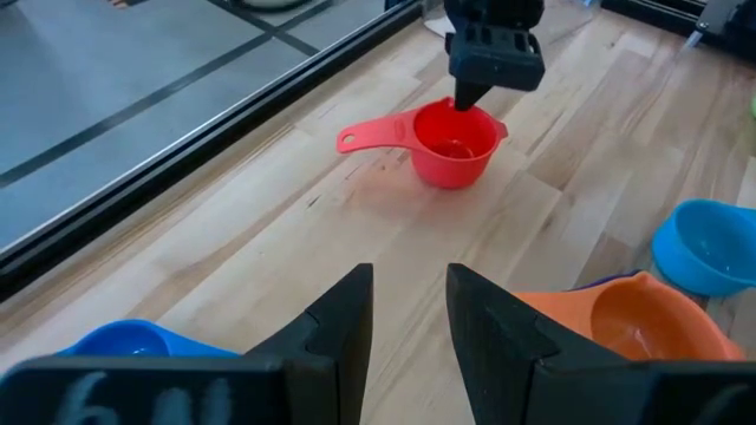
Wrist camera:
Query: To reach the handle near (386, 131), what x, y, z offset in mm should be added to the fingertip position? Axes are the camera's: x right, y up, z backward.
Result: -5, 90, -213
